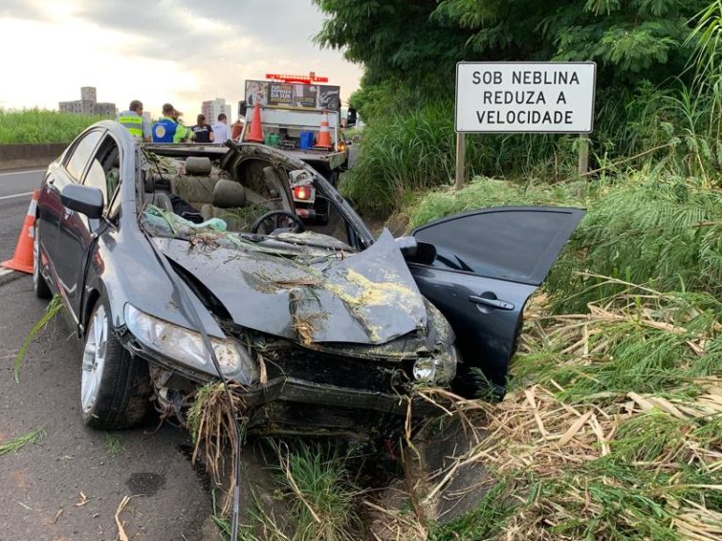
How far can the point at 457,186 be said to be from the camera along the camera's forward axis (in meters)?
6.78

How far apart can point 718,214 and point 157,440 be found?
3.13 m

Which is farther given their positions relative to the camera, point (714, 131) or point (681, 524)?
point (714, 131)

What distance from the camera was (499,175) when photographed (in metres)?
7.62

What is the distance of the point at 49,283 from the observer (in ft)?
15.0

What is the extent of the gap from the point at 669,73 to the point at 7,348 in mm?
6457

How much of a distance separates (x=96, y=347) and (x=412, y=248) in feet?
5.96

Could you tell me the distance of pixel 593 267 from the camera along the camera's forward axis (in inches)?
151

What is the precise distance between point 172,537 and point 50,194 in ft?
10.7

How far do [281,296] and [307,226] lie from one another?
3.93 metres

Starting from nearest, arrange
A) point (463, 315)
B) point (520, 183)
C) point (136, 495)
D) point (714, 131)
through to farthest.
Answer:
1. point (136, 495)
2. point (463, 315)
3. point (714, 131)
4. point (520, 183)

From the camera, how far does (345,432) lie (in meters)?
2.92

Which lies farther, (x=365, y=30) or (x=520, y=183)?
(x=365, y=30)

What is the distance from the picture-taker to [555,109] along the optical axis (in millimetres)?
5815

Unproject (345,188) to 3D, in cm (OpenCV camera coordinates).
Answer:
(-23, -120, 947)

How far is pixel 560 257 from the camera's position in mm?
3994

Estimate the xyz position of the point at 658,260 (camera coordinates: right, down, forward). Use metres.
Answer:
(1.57, -0.05, 3.49)

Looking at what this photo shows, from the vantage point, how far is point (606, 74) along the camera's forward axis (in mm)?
7067

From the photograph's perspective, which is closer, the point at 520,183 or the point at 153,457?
the point at 153,457

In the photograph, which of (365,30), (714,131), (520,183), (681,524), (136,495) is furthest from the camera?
(365,30)

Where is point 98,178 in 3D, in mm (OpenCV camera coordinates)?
(-1718, -603, 4132)

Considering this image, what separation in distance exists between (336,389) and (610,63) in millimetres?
5517

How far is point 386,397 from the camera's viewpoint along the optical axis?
274 cm
